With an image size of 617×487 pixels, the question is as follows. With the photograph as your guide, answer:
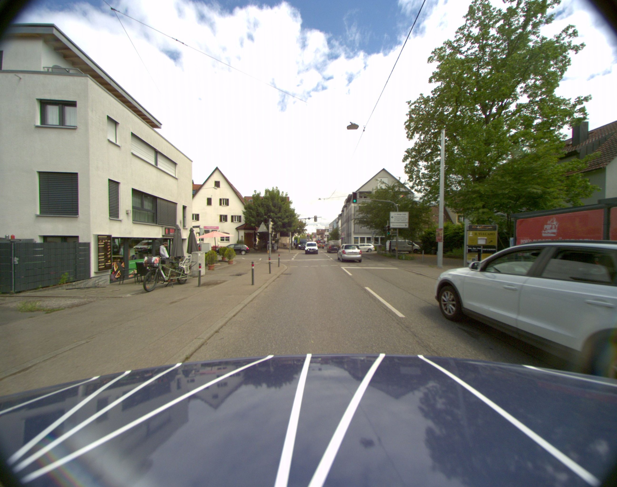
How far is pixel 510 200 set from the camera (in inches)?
553

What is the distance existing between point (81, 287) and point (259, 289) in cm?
655

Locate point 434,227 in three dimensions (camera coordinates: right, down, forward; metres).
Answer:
(16.19, -2.37, 28.09)

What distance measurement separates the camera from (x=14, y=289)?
242 inches

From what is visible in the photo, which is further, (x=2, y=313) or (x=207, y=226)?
(x=207, y=226)

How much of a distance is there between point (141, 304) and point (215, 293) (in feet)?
6.73

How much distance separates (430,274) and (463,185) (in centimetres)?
893

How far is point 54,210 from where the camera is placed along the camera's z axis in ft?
27.4

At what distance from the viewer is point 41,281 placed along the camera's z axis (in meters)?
6.80

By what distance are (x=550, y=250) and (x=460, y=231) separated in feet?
55.0

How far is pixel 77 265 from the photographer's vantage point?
799 centimetres

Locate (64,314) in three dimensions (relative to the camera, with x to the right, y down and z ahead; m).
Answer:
(-6.07, 1.68, 5.35)

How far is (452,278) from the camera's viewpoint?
32.7 ft

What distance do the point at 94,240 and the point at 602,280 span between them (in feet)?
42.9

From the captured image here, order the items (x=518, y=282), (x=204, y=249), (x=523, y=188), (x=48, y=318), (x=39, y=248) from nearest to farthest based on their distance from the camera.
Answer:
(x=518, y=282) < (x=48, y=318) < (x=39, y=248) < (x=523, y=188) < (x=204, y=249)

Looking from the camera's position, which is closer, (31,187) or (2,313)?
(2,313)

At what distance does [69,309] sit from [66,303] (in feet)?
1.97

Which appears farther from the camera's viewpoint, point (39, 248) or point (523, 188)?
point (523, 188)

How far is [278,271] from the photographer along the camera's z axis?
500 inches

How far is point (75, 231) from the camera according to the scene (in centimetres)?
838

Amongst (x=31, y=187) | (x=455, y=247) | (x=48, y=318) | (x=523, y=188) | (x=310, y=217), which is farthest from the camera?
(x=310, y=217)

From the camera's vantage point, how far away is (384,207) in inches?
928

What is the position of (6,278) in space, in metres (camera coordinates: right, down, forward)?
(-8.50, 0.92, 6.07)
